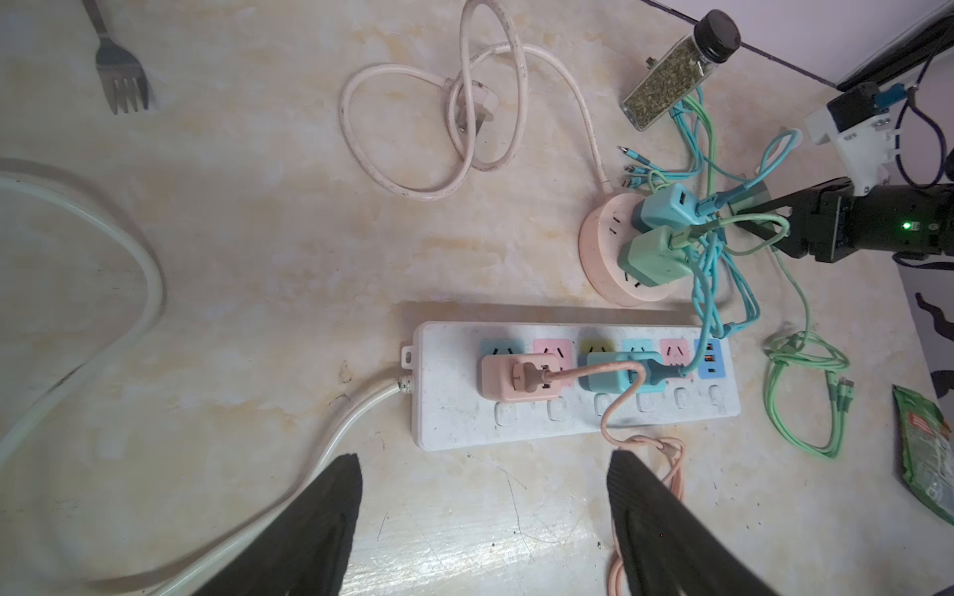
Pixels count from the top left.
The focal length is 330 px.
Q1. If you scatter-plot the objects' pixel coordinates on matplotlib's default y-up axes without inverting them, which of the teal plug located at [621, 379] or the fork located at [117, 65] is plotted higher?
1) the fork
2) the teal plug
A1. 2

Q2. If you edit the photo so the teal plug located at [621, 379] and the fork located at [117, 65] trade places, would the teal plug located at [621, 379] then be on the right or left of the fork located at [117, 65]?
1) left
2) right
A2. 1

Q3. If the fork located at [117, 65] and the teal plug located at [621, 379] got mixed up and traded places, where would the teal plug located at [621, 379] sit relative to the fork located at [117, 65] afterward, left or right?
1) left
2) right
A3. 1

